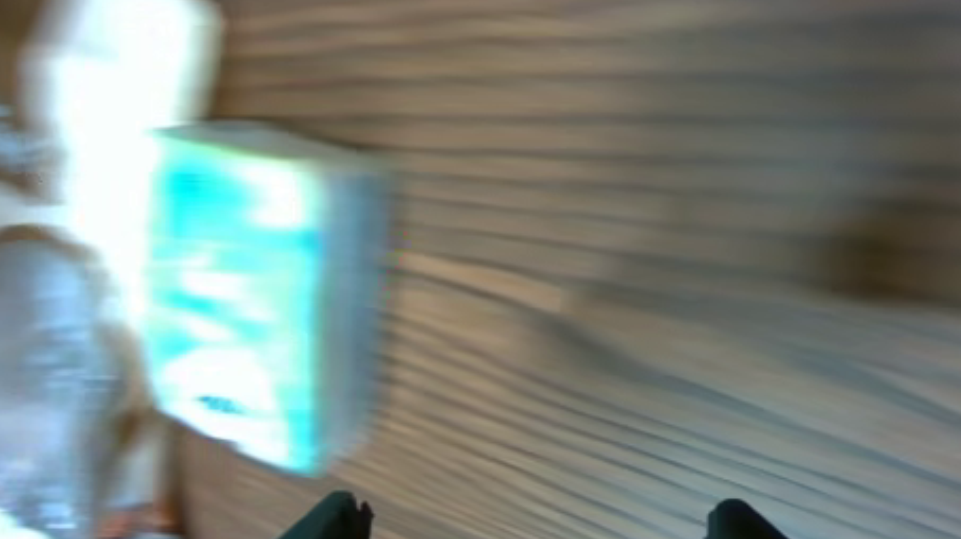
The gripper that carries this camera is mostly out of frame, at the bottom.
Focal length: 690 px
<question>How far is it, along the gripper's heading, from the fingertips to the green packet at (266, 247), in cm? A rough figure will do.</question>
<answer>6 cm</answer>
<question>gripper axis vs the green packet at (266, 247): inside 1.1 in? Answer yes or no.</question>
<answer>No</answer>
